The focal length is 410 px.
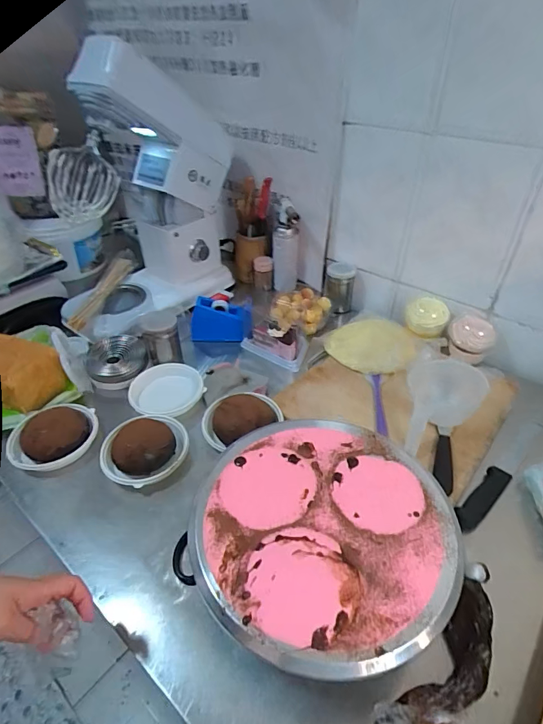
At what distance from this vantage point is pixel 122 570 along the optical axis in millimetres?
537

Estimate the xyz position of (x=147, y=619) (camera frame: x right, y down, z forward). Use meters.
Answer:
(-0.149, 0.311, 0.496)

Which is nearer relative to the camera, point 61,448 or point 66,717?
point 61,448

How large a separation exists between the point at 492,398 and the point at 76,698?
3.987ft

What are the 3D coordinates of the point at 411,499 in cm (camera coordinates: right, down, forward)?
(16.1, 15.8, 47.2)

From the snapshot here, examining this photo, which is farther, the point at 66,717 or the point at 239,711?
the point at 66,717

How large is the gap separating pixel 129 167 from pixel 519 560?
4.287 ft

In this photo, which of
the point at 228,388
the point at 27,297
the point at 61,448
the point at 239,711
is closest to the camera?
the point at 239,711

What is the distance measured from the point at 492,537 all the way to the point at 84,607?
1.723ft

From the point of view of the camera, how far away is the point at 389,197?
0.873 metres

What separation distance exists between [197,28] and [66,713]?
1.581 metres

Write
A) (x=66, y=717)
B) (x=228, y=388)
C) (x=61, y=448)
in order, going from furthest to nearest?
(x=66, y=717) > (x=228, y=388) > (x=61, y=448)

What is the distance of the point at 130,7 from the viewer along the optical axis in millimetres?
893

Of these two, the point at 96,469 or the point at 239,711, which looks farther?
the point at 96,469

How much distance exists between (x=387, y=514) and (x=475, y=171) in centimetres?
63.0

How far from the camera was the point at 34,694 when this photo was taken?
3.381 ft

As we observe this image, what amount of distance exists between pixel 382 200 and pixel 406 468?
24.16 inches

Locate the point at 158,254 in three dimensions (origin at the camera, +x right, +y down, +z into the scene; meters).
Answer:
(-0.280, -0.266, 1.016)

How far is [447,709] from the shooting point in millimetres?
416

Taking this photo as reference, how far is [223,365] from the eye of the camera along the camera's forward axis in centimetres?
81.8

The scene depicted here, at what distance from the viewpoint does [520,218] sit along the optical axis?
0.720m

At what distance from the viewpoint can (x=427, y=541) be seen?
0.434 metres

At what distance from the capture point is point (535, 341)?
785 mm
